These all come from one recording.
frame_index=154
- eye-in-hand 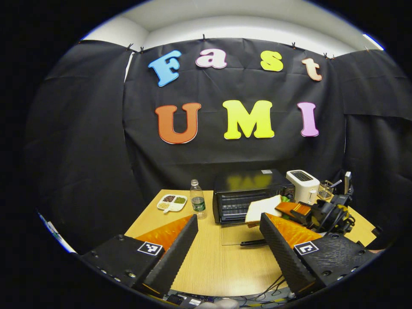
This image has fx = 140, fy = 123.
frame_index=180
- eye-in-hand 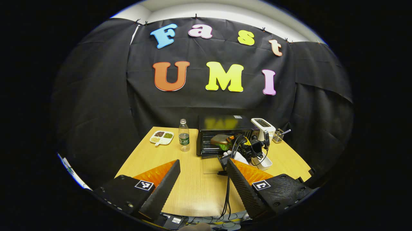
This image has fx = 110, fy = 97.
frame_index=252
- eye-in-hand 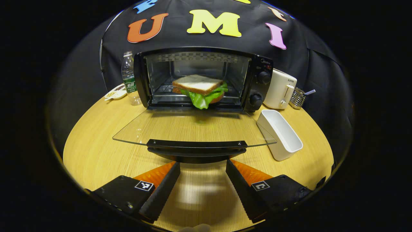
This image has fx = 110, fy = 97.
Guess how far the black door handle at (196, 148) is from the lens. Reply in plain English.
Maybe 4.6 in.
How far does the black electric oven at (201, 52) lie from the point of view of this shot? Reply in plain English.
6.6 in from the camera.
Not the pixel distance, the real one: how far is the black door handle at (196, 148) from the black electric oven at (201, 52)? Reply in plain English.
Around 7.9 in, point to point.
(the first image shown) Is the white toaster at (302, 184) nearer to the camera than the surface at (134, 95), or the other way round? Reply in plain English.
The white toaster at (302, 184).
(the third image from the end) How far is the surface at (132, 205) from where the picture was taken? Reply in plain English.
Approximately 32.7 in.
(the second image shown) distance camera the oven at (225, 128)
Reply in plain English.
I'd say 18.6 in.
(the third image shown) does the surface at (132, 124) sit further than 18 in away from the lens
No.
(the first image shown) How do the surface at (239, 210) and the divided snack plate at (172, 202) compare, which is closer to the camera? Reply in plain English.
Pretty sure it's the surface at (239, 210).
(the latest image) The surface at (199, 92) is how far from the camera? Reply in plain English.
Roughly 8.8 in.
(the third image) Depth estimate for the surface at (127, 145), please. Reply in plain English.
I'd estimate 6.8 in.
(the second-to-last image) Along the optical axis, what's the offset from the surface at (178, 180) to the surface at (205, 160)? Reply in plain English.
Close to 5.6 in.
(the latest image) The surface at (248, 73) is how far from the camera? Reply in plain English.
It's about 8.0 in away.
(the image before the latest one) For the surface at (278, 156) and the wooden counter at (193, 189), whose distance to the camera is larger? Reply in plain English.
That's the surface at (278, 156).
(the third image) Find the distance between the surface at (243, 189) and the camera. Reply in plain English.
About 2.9 in.
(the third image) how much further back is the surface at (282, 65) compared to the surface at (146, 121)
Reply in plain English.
About 9.7 in further away.
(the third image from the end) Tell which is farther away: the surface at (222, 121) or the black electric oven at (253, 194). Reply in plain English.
The surface at (222, 121), by depth.
